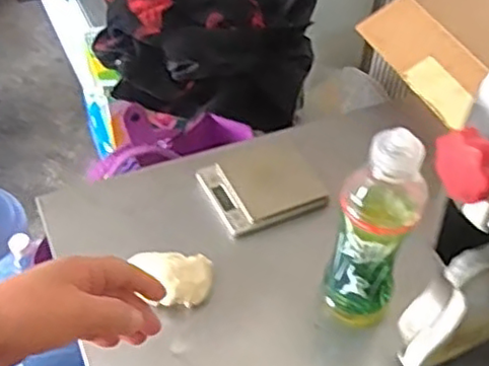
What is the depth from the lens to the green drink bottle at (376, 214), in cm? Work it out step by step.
Edge pixels: (410, 129), (337, 318)
Actual size across the view: about 18.5 cm
Apparent size = sqrt((410 - 337)^2 + (318 - 129)^2) = 203 px
Focal length: about 670 px
Distance from the camera = focal length * actual size / apparent size = 670 * 18.5 / 203 = 61.1 cm
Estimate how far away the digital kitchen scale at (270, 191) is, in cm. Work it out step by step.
Edge pixels: (211, 204), (312, 167)
Actual size across the view: about 12.6 cm
Apparent size = sqrt((312 - 211)^2 + (204 - 167)^2) = 108 px
Distance from the camera = focal length * actual size / apparent size = 670 * 12.6 / 108 = 78.2 cm
